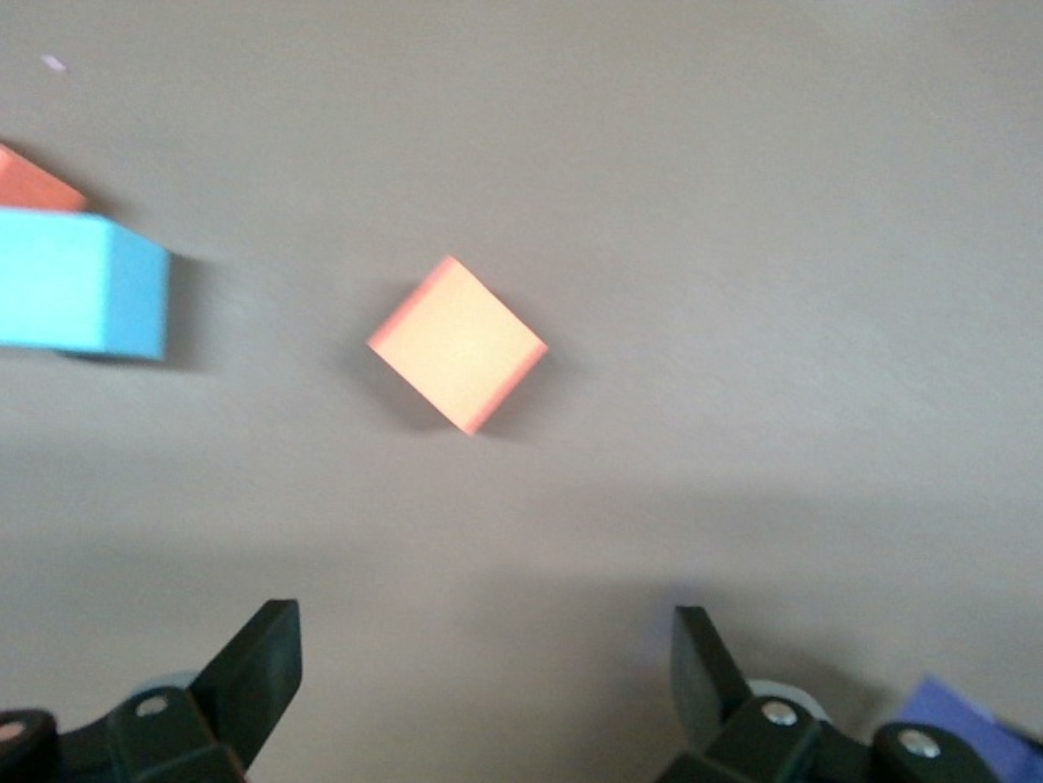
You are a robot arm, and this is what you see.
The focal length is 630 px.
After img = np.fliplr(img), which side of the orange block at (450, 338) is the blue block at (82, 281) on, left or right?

right

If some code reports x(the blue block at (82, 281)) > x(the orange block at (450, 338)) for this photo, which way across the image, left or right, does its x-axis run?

left

